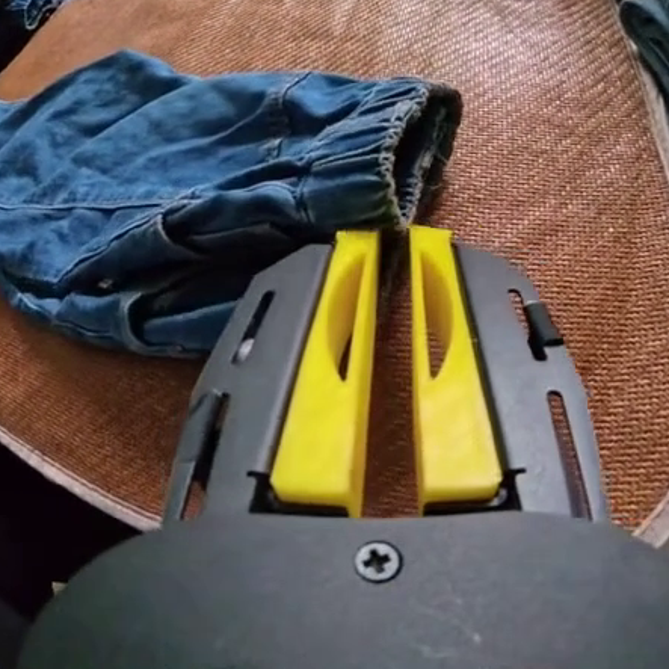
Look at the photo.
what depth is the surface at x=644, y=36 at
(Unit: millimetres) Approximately 217mm
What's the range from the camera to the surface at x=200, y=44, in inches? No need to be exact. Approximately 17in
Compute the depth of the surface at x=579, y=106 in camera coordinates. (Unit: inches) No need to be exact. Approximately 10in
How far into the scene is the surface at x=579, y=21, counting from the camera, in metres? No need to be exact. Approximately 0.27m
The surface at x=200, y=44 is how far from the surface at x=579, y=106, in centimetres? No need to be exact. Approximately 43cm
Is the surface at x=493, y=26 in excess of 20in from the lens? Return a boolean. False
